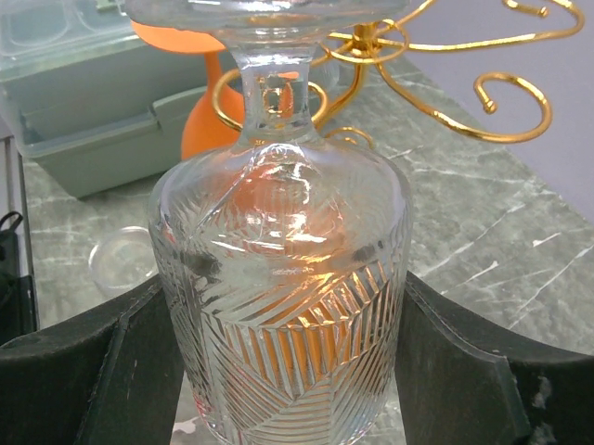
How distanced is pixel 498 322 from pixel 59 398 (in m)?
0.496

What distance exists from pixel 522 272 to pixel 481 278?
2.24 inches

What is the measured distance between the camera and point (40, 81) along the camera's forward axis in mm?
458

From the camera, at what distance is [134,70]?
488 mm

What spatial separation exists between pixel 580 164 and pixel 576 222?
3.13 inches

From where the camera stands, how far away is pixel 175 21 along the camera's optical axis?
7.8cm

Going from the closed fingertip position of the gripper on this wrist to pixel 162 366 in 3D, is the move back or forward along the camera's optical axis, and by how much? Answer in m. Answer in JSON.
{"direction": "back", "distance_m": 0.036}

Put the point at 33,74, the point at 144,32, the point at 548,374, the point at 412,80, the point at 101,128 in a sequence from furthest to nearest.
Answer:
the point at 412,80 > the point at 101,128 > the point at 33,74 > the point at 144,32 > the point at 548,374

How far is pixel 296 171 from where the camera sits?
0.089 m

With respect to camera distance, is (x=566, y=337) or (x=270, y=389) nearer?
(x=270, y=389)

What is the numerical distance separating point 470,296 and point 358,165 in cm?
45.4

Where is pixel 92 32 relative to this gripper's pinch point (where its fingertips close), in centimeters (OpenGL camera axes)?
(-23.4, 23.7, -31.6)

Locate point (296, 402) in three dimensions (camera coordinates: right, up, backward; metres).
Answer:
(0.000, -0.044, -0.099)

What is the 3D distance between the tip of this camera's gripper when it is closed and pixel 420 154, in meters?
0.533

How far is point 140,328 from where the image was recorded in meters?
0.098

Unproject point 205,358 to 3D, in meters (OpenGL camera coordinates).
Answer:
(-0.022, -0.033, -0.099)

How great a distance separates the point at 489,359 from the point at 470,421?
1.5 cm

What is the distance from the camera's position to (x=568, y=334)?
0.456 meters

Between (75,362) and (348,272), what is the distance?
54 mm

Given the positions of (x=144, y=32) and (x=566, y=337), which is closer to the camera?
(x=144, y=32)

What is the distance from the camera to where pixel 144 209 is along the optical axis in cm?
58.3

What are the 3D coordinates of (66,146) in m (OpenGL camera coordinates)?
(-0.286, 0.095, -0.504)

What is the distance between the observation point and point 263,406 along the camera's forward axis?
100 millimetres

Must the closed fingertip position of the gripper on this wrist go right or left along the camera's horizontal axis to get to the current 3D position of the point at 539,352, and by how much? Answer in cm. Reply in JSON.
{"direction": "right", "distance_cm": 4.3}

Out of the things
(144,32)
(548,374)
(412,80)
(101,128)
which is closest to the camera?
(548,374)

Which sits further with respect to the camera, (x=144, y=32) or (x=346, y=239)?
(x=144, y=32)

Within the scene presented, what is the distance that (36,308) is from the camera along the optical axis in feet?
1.640
